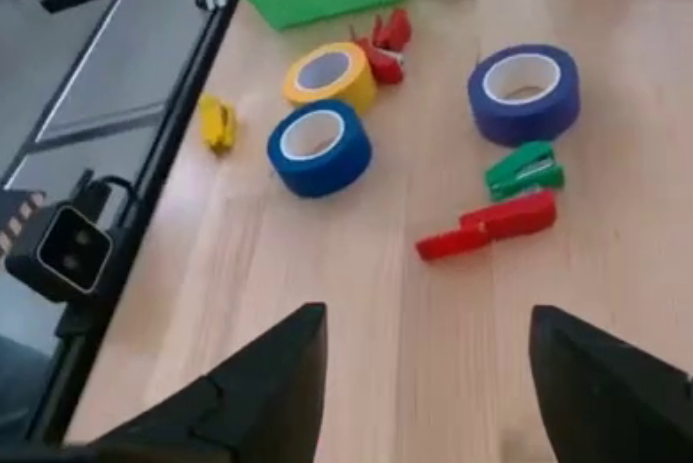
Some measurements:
The lateral correction needed for the blue tape roll at (534, 71) is to the right.
Going by the hand-eye camera, the hand must shift toward the blue tape roll at (534, 71) up.
